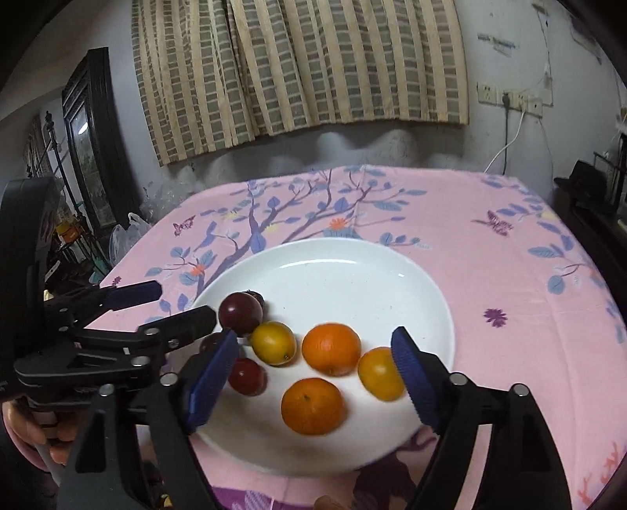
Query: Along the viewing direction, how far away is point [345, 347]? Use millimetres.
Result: ~165 millimetres
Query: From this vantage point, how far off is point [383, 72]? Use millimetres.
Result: ~632 millimetres
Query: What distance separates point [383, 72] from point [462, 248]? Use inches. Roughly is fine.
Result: ~30 inches
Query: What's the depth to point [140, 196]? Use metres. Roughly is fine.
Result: ~1.27 metres
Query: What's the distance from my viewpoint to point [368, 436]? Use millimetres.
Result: ~135 millimetres
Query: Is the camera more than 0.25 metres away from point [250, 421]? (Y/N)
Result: N
